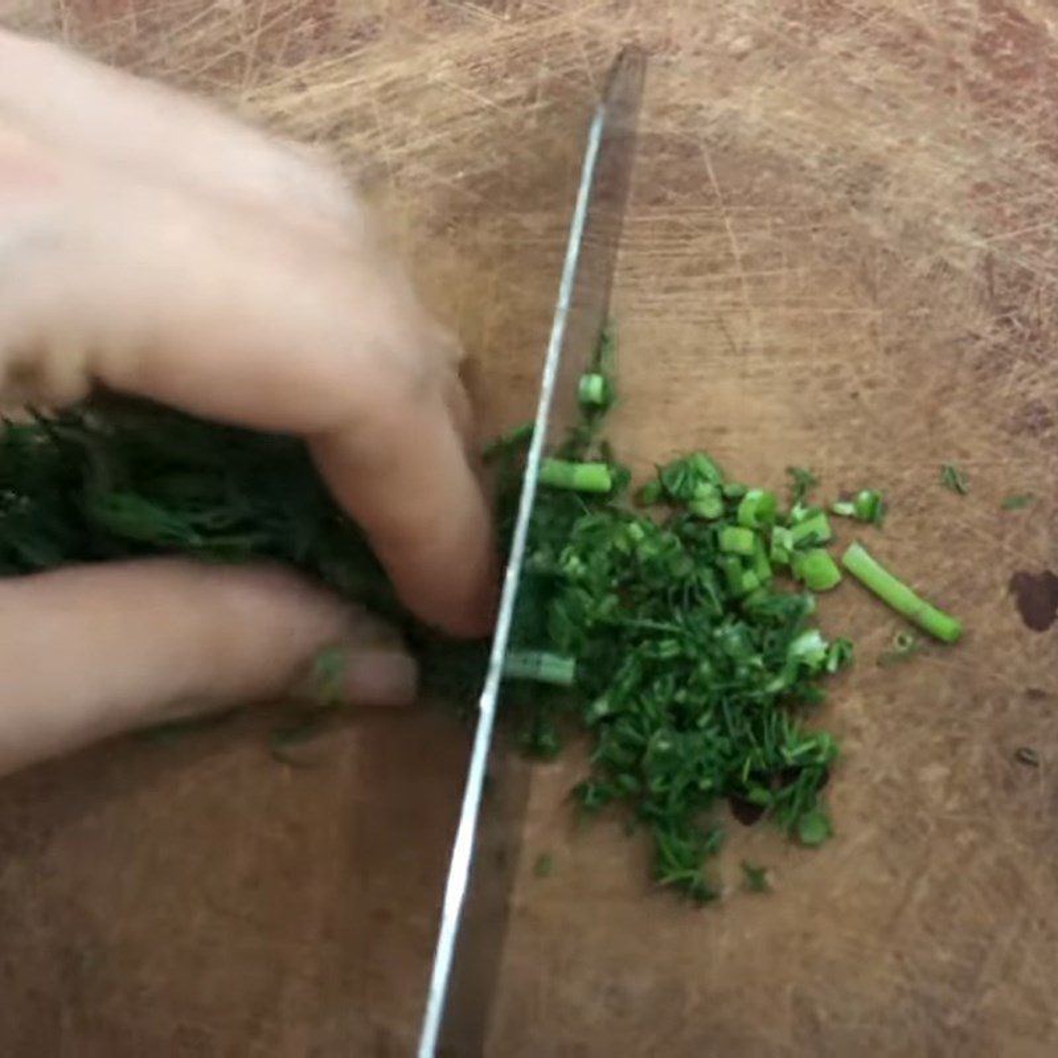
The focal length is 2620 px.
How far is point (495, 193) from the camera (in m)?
0.406
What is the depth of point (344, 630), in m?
0.391
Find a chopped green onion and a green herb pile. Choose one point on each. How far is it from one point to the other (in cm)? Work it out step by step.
Chopped green onion: at (899, 595), depth: about 39.0 cm
Green herb pile: at (679, 652), depth: about 38.7 cm
Difference in the image plane: about 3.4 cm
Depth difference = 39.0 - 38.7 = 0.3 cm
Total distance = sqrt(difference in the image plane^2 + depth difference^2) = sqrt(3.4^2 + 0.3^2) = 3.4 cm
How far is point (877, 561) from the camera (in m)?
0.393
